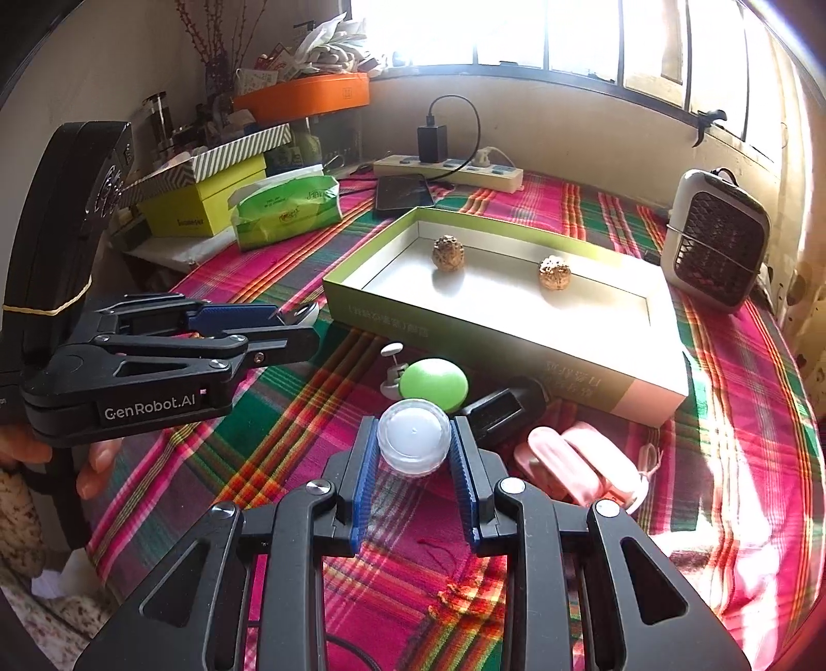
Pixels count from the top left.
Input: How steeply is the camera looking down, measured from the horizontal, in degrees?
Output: 44
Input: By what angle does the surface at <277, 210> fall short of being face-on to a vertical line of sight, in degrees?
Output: 43
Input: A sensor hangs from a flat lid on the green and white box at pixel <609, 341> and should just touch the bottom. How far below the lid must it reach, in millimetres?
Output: 34
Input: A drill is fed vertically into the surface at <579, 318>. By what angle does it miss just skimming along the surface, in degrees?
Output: 89
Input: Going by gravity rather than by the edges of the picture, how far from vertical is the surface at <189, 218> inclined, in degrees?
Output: 0
